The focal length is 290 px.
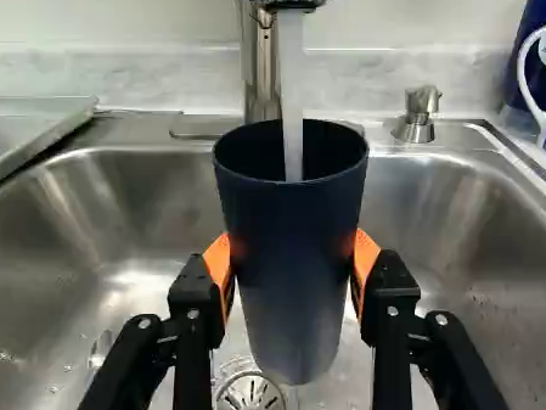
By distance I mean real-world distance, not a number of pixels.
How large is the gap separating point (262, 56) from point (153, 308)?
35.6cm

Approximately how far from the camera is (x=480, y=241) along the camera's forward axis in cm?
30.6

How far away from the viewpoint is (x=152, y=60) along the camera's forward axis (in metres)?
0.425

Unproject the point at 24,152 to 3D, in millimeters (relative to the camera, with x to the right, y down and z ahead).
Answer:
(-265, -57, 321)

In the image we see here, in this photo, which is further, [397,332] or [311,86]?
[311,86]

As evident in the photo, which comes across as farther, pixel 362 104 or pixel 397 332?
pixel 362 104

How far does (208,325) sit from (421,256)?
0.328 m

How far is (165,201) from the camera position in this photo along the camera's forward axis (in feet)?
1.332

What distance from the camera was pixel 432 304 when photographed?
1.248 feet

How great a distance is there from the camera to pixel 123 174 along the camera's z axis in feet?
1.280

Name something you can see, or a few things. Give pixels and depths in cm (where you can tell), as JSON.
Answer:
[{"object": "dark blue cup", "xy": [293, 252]}, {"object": "soap pump", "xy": [420, 116], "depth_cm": 33.8}, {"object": "sink basin", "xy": [473, 252], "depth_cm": 31.7}]

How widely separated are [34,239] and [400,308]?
0.400m

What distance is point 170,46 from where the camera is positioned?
41.9 cm

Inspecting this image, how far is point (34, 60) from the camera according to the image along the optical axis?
44.2cm

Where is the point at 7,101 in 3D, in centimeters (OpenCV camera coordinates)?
(-41.1, -16.1, 46.0)

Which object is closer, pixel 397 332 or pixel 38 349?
pixel 397 332

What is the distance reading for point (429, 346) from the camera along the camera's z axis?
114mm

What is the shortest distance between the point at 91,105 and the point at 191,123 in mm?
146
